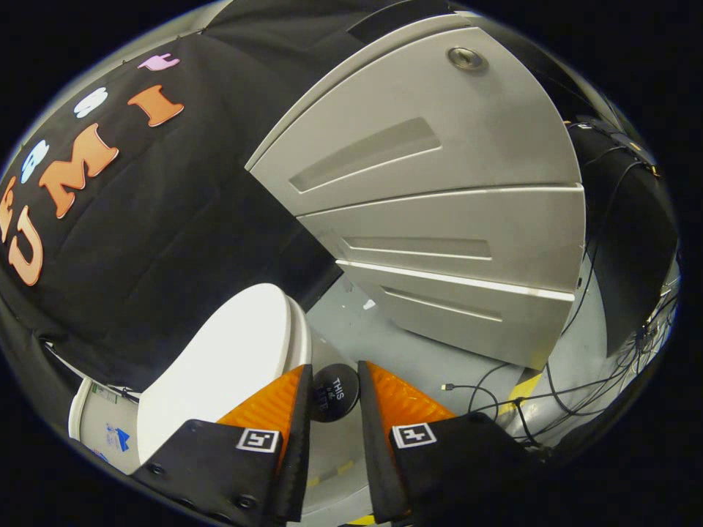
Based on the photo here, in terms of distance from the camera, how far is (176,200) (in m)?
0.695

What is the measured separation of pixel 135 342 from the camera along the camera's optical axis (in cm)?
71.9

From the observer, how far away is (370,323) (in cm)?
61.2

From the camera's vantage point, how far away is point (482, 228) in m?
0.171

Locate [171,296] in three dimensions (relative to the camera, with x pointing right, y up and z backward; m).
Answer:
(-0.744, -0.149, -0.787)

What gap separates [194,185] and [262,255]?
1.501ft

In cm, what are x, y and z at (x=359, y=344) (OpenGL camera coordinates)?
(2.2, -23.9, -58.7)

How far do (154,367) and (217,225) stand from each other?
36.81 inches

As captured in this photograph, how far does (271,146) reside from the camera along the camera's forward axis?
248 millimetres

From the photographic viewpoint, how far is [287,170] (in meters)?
0.279

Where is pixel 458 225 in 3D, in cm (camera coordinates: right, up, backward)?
(9.2, 3.8, -18.8)

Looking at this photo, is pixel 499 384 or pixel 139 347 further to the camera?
pixel 139 347

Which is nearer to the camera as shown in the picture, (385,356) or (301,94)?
(385,356)

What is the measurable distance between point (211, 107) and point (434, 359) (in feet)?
3.947

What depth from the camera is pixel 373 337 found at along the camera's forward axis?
57.8 cm

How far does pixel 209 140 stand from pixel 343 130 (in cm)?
85.6

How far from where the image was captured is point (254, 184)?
87.1 cm

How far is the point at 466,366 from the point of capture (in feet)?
1.283

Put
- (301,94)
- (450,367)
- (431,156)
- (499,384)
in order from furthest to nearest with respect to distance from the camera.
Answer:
(301,94)
(450,367)
(499,384)
(431,156)

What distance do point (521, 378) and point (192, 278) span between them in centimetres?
110.3

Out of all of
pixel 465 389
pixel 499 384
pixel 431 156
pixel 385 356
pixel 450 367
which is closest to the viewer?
pixel 431 156

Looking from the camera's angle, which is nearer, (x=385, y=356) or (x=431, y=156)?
(x=431, y=156)

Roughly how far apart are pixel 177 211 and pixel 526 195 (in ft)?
3.210
